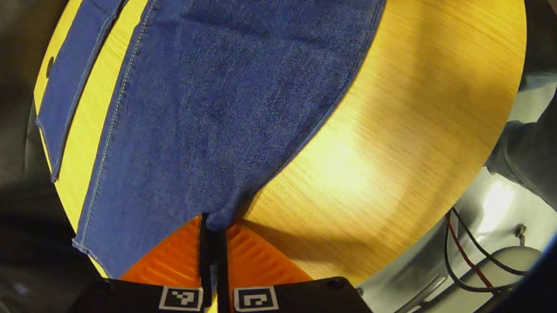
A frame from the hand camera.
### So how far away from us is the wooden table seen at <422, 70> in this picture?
Its depth is about 10.3 centimetres.

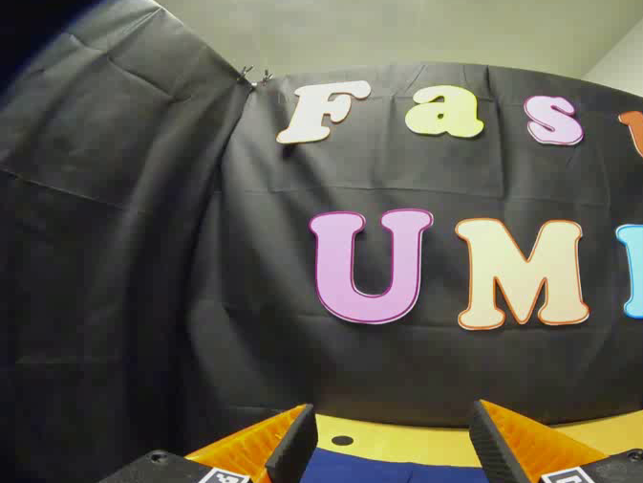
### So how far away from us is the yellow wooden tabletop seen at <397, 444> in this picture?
Its depth is about 57.9 centimetres.

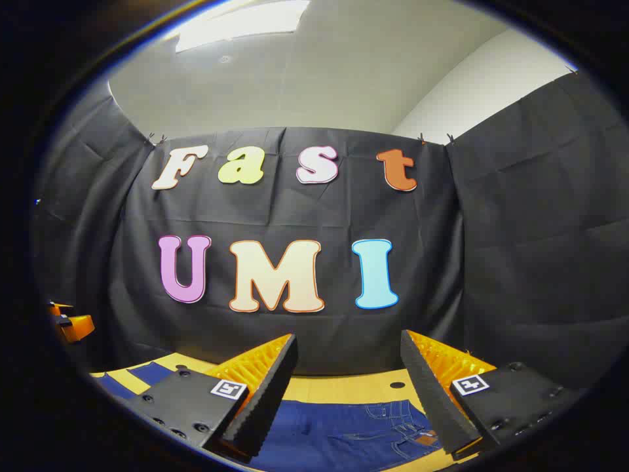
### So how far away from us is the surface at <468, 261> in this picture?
Its depth is about 82.9 centimetres.

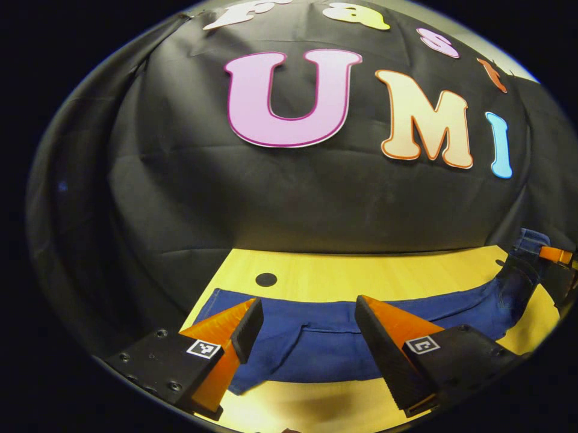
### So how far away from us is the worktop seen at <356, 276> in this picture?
Its depth is about 45.8 centimetres.

